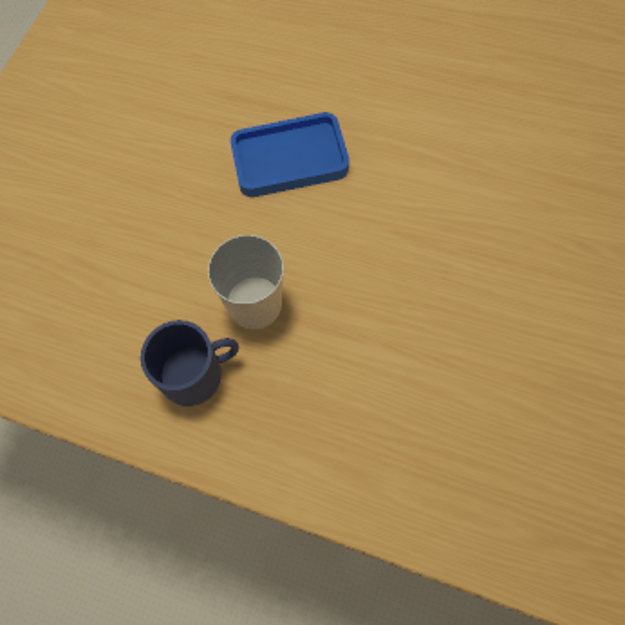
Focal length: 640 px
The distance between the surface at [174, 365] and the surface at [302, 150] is 0.358 m.
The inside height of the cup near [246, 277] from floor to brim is 0.102 m.
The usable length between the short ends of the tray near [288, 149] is 0.144 m.
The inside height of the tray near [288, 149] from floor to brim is 0.016 m.
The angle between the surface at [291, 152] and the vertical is 90°.
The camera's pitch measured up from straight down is 21°.
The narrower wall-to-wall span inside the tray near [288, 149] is 0.089 m.
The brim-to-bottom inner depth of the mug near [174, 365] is 0.079 m.
